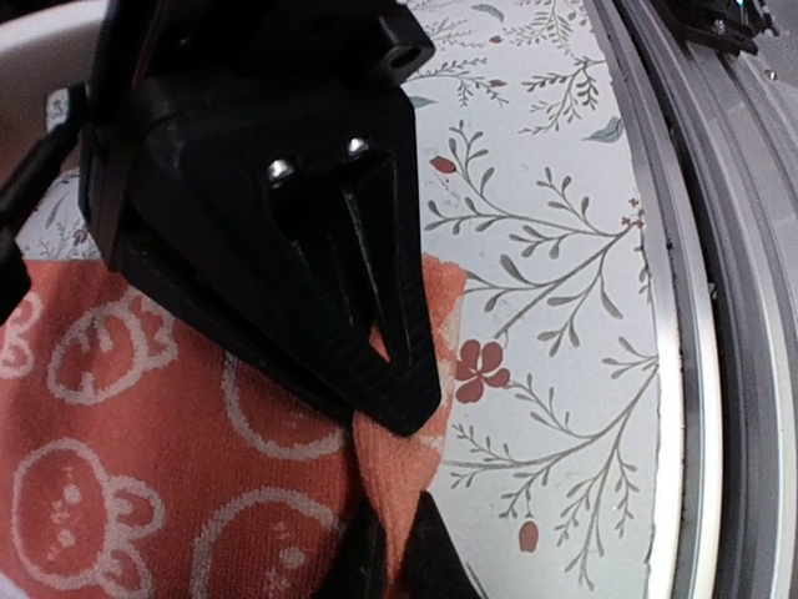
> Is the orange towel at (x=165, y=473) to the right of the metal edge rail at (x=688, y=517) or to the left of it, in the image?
Left
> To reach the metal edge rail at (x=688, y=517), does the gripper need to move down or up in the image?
Down
